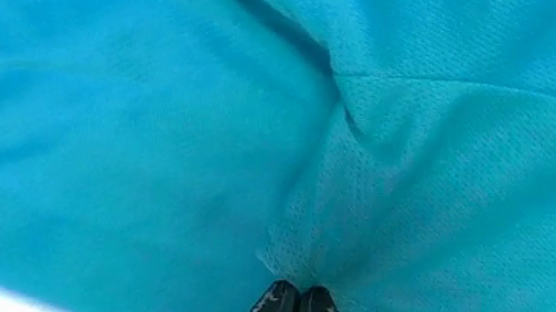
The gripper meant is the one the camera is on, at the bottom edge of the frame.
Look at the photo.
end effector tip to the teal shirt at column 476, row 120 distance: 64 millimeters.
